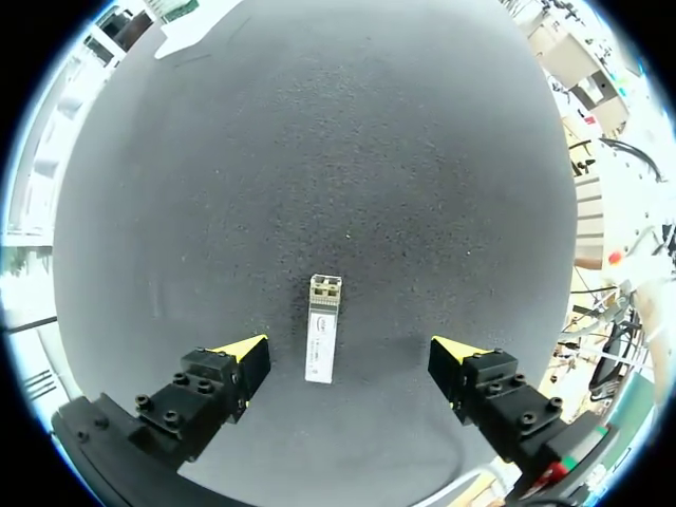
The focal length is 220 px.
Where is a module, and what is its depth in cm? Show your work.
Position in the image: (322, 342)
Edges: (307, 327), (336, 329)
Size in the image = sqrt((336 - 307)^2 + (329 - 327)^2) = 29 px
Actual size: about 1.4 cm
Distance = focal length * actual size / size in the image = 220 * 1.4 / 29 = 10.6 cm
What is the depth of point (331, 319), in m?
0.10
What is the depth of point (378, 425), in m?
0.11
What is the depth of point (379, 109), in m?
0.11
